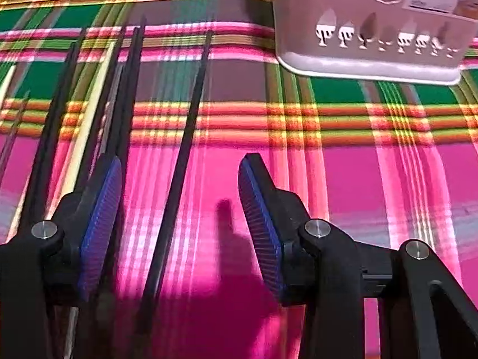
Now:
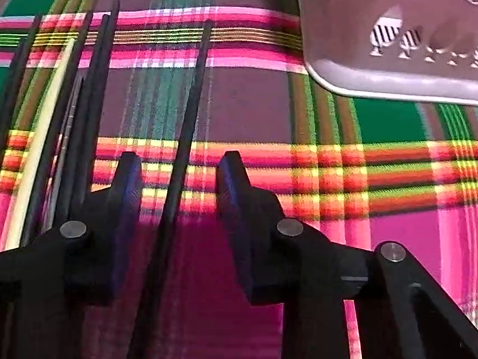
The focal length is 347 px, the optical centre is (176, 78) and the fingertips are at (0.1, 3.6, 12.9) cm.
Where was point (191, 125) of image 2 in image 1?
[198, 96]
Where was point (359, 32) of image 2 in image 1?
[307, 30]
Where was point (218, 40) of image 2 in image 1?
[217, 43]
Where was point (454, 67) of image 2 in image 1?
[384, 52]
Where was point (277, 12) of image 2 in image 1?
[259, 25]
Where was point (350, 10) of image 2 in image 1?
[300, 16]
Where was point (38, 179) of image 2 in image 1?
[92, 131]
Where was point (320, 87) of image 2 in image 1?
[286, 71]
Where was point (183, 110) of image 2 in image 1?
[193, 85]
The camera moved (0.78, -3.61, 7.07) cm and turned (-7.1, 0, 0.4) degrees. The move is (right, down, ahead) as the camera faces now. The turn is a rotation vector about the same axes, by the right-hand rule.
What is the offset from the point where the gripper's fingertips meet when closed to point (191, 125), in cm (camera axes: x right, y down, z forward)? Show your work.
In image 1: (198, 96)
Lens distortion: small
With the camera's turn undone = (198, 96) rotated by (7.1, 0, -0.4) degrees = (198, 53)
Shift in y = 53 - 125 = -72 px
Pixels from centre = 53 - 78 = -25 px
Depth = (focal length * move down - pixels from centre * move ahead) / shift = (347 * (-3.61) - (-25) * 7.07) / (-72) = (-1252.67 - (-176.75)) / (-72) = -1075.92 / (-72) = 14.9 cm
Right of the camera = (x - centre x) * depth / focal length = (191 - 176) * 14.9 / 347 = 0.6 cm
Down from the camera = (y - centre y) * depth / focal length = (125 - 78) * 14.9 / 347 = 2.0 cm
Offset = (right, down, depth) - fingertips = (0.6, 2.0, 14.9) - (0.1, 3.6, 12.9) = (0.5, -1.6, 2.0) cm
Would the fingertips close on that exact spot? no
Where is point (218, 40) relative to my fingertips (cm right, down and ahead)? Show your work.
In image 1: (217, 43)
Lens distortion: small
With the camera's turn undone = (217, 43) rotated by (7.1, 0, -0.4) degrees = (217, -2)
Shift in y = -2 - 40 = -42 px
Pixels from centre = -2 - 78 = -80 px
Depth = (focal length * move down - pixels from centre * move ahead) / shift = (347 * (-3.61) - (-80) * 7.07) / (-42) = (-1252.67 - (-565.6)) / (-42) = -687.07 / (-42) = 16.4 cm
Right of the camera = (x - centre x) * depth / focal length = (218 - 176) * 16.4 / 347 = 2.0 cm
Down from the camera = (y - centre y) * depth / focal length = (40 - 78) * 16.4 / 347 = -1.8 cm
Offset = (right, down, depth) - fingertips = (2.0, -1.8, 16.4) - (0.1, 3.6, 12.9) = (1.9, -5.4, 3.5) cm
Would the fingertips close on that exact spot? no
